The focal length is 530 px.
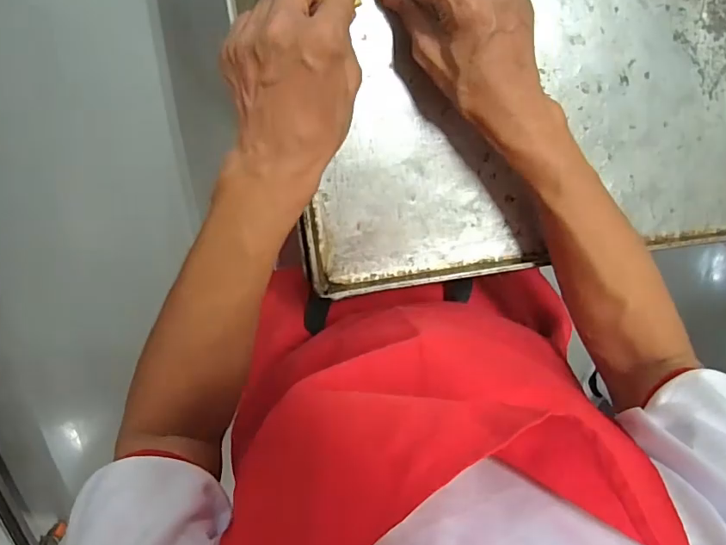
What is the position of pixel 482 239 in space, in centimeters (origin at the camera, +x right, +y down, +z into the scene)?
(9.7, -2.7, 42.3)

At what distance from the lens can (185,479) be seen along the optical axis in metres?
0.28

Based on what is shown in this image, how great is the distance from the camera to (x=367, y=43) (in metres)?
0.37

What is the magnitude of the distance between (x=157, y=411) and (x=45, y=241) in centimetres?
119.5

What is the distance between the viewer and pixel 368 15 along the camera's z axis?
0.36 m

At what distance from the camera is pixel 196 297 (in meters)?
0.34

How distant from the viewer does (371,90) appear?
379mm

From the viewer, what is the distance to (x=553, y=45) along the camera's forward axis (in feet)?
1.26

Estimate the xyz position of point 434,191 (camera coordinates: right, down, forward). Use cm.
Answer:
(5.6, -6.3, 40.9)

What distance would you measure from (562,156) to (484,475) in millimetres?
209

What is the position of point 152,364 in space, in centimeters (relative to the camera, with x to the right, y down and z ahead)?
(-14.4, 6.1, 33.9)

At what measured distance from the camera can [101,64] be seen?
1142 millimetres

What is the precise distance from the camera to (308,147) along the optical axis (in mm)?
315

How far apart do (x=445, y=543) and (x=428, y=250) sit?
0.828 ft

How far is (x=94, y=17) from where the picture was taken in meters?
1.09
